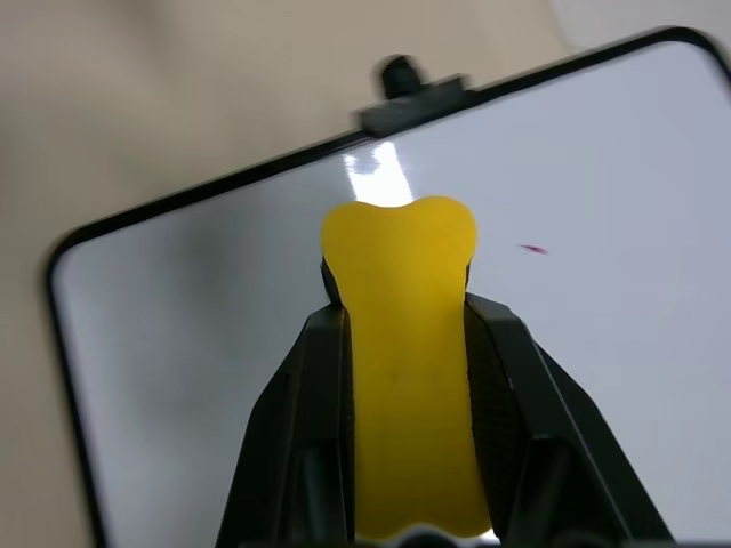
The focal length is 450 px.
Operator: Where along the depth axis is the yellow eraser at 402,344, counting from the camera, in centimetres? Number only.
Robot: 8.7
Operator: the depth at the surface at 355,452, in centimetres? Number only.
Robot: 8.2
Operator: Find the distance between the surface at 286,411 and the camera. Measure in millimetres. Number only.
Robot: 66
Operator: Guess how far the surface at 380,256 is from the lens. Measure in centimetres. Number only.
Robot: 9.3
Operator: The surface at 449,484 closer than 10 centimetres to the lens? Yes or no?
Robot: yes
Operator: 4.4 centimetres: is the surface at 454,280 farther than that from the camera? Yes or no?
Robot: yes
